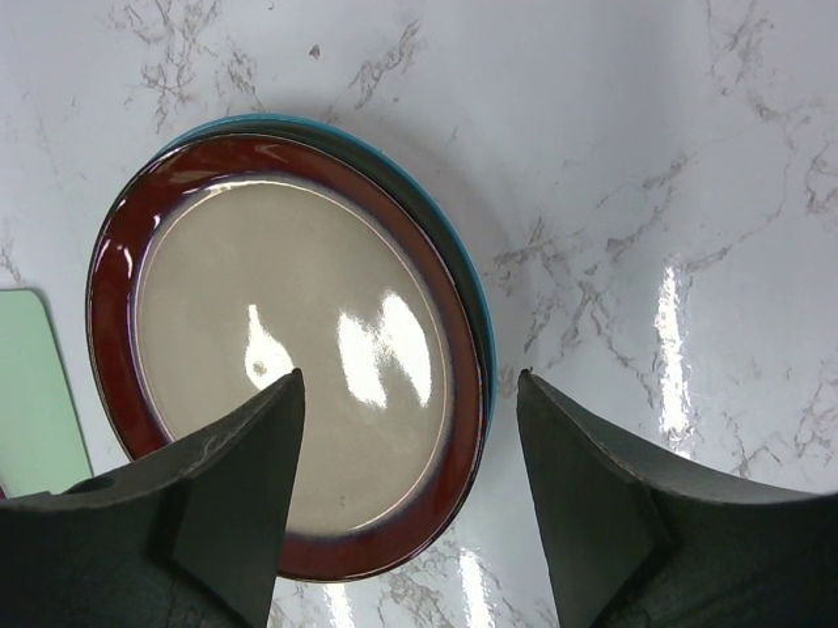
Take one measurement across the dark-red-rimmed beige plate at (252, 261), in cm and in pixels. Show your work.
Physical span ≈ 19.4 cm
Opposite edges: (111, 210), (468, 488)
Span in pixels = √((468 − 111)² + (488 − 210)²) = 452 px
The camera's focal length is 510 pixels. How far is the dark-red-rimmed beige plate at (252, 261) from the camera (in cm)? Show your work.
Depth = focal length × physical span / span in pixels = 510 × 19.4 / 452 = 21.9 cm
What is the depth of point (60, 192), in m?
0.28
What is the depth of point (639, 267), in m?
0.19
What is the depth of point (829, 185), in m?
0.16
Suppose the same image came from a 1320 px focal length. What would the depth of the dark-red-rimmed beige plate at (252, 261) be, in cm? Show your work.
Depth = focal length × physical span / span in pixels = 1320 × 19.4 / 452 = 56.7 cm
